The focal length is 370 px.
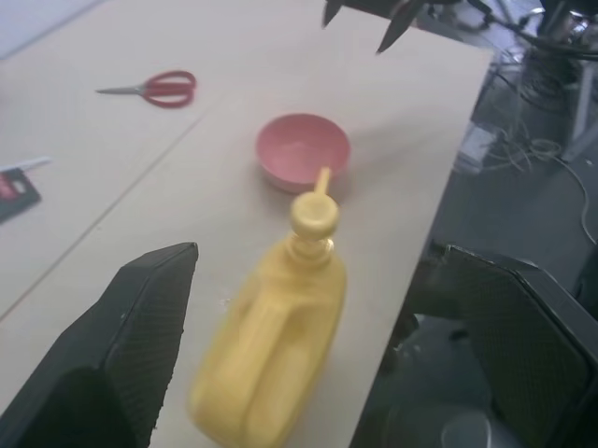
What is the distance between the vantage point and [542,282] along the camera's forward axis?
0.070 metres

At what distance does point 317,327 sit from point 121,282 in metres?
0.181

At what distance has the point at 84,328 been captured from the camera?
0.061 metres

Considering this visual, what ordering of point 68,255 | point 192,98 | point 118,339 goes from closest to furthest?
point 118,339 → point 68,255 → point 192,98

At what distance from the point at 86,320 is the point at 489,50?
83.9 cm

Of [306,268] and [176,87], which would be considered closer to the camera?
[306,268]

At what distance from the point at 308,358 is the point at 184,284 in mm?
164

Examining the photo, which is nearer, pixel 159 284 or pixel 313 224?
pixel 159 284

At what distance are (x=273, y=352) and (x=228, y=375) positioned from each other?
1.06 inches

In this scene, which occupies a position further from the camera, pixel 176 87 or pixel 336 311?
pixel 176 87

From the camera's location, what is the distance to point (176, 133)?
0.535m

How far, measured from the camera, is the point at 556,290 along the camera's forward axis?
0.069 metres

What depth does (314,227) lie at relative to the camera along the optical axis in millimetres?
208

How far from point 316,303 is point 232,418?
82 millimetres

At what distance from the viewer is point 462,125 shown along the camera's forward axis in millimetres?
582

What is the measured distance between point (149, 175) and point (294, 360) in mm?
359

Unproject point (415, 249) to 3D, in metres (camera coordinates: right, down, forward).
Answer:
(0.147, 0.030, 0.462)

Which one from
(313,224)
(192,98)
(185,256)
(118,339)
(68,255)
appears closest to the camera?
(118,339)

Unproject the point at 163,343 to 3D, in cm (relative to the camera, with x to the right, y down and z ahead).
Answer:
(-2.7, 2.4, 7.6)

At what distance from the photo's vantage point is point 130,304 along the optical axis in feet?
0.214

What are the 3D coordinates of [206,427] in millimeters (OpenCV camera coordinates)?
(-50, 110, 199)

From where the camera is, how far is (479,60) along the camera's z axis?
686 millimetres

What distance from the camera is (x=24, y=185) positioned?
471 millimetres
